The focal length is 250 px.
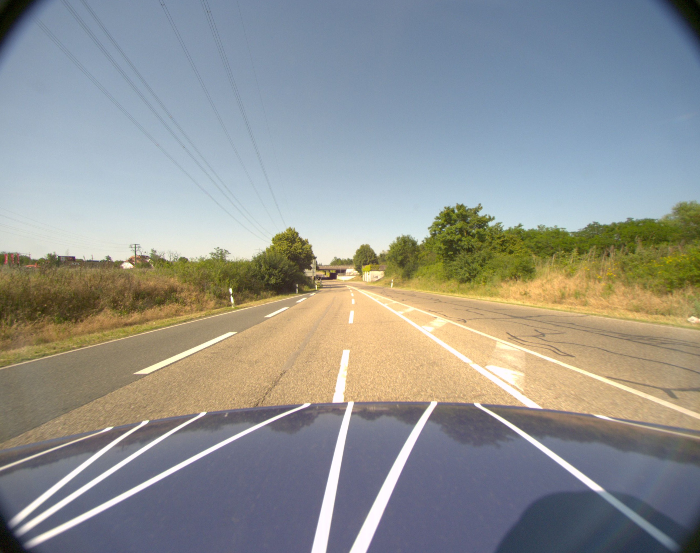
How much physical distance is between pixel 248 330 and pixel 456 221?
21.9 m

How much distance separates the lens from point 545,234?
4643cm

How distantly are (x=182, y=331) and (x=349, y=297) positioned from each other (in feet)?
39.0

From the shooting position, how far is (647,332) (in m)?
6.54

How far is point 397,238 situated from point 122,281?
35538mm

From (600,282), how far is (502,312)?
5.65 metres

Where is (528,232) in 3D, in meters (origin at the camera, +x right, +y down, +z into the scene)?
(36.31, -9.62, 50.41)

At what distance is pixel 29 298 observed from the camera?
8.26 meters

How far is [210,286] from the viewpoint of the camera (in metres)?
16.0

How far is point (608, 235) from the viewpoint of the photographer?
35.0m

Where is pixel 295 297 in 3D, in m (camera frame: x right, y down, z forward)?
(-4.61, 1.55, 20.25)

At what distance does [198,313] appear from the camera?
42.7 ft

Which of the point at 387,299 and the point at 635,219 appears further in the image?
the point at 635,219

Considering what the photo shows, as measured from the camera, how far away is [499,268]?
761 inches

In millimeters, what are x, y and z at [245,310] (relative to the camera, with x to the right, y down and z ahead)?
(-5782, 1721, 13403)

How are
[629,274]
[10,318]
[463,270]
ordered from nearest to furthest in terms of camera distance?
[10,318], [629,274], [463,270]

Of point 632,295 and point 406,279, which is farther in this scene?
point 406,279

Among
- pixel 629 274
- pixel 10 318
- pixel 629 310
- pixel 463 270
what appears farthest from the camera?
pixel 463 270

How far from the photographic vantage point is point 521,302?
14.1m

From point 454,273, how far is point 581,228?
133ft

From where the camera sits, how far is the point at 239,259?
76.6ft

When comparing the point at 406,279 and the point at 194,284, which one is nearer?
the point at 194,284

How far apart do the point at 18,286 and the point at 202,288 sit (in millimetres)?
7675
